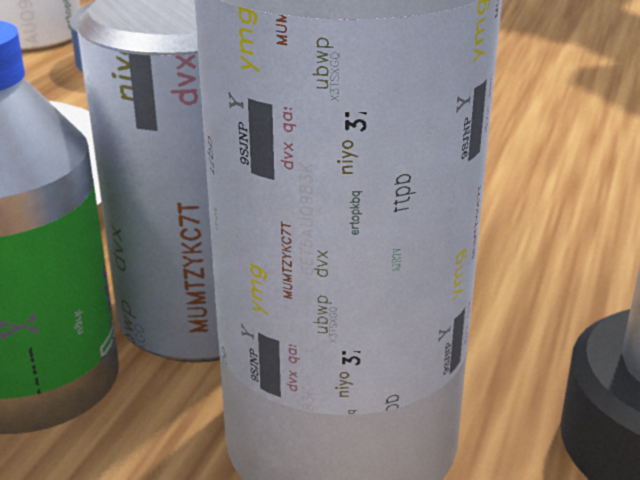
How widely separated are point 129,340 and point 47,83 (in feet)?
0.930

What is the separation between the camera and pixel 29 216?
0.273m

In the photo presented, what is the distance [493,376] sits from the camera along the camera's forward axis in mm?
333

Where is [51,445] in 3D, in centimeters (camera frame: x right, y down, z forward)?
(-8.7, 6.6, 30.4)

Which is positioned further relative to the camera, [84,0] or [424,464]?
[84,0]

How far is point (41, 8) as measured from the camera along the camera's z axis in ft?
1.998

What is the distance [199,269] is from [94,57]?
0.077 m

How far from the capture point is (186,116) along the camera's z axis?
28.7 centimetres

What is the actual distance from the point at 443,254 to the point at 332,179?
4.0cm

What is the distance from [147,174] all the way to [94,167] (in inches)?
6.15

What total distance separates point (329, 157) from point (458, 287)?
2.34 inches

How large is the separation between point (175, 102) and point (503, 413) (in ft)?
0.488

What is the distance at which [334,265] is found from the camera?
0.232 metres

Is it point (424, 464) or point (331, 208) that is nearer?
point (331, 208)

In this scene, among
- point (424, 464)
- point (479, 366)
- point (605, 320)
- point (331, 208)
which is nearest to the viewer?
point (331, 208)

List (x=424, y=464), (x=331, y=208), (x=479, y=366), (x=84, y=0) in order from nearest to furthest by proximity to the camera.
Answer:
1. (x=331, y=208)
2. (x=424, y=464)
3. (x=479, y=366)
4. (x=84, y=0)

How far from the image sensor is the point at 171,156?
0.294 metres

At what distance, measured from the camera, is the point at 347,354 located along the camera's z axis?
0.246 metres

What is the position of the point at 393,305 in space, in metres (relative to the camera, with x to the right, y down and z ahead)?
(0.019, 0.017, 0.240)

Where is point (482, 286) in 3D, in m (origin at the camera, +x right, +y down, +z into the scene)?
(0.066, 0.019, 0.383)

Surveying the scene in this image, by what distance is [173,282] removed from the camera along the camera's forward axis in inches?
12.53

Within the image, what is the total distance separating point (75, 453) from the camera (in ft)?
0.986
